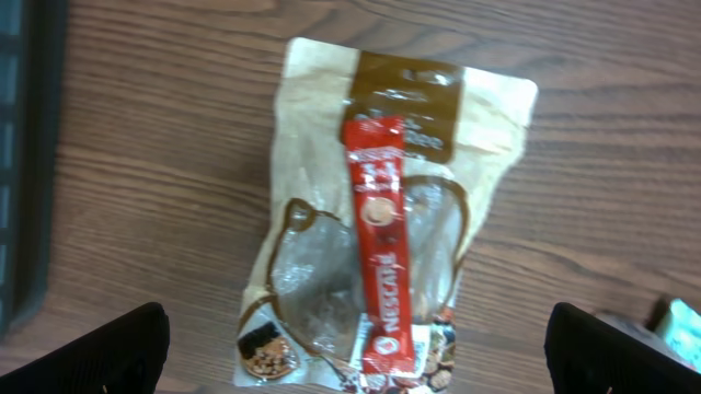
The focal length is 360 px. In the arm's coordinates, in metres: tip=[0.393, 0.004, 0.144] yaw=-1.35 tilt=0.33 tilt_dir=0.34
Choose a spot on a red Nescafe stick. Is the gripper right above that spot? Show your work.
Red Nescafe stick: pixel (374, 136)
Where the gripper would land: (358, 230)
Gap right in the image ≈ 0.008 m
Gap up in the image ≈ 0.054 m
Image right, in the arm's axes = (cos(yaw), sin(yaw)) = (cos(-1.35), sin(-1.35)) = (0.219, -0.976)
Image up, in the arm's axes = (-sin(yaw), cos(yaw)) = (0.976, 0.219)
Move = gap right × image right + gap up × image up = 0.008 × (0.219, -0.976) + 0.054 × (0.976, 0.219) = (0.054, 0.004) m
New position = tip + move = (0.393, 0.004) + (0.054, 0.004) = (0.447, 0.008) m
Length of the move = √(0.054² + 0.004²) = 0.054 m
Lined up (within 0.02 m)? 0.054 ≥ 0.02, so no
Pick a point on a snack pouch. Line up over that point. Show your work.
Snack pouch: pixel (400, 129)
Where the gripper would land: (358, 230)
Gap right in the image ≈ 0.022 m
Gap up in the image ≈ 0.058 m
Image right, in the arm's axes = (cos(yaw), sin(yaw)) = (cos(-1.35), sin(-1.35)) = (0.219, -0.976)
Image up, in the arm's axes = (-sin(yaw), cos(yaw)) = (0.976, 0.219)
Move = gap right × image right + gap up × image up = 0.022 × (0.219, -0.976) + 0.058 × (0.976, 0.219) = (0.061, -0.009) m
New position = tip + move = (0.393, 0.004) + (0.061, -0.009) = (0.454, -0.005) m
Length of the move = √(0.061² + (-0.009)²) = 0.062 m
Lined up before moving (within 0.02 m)? 0.062 ≥ 0.02, so no
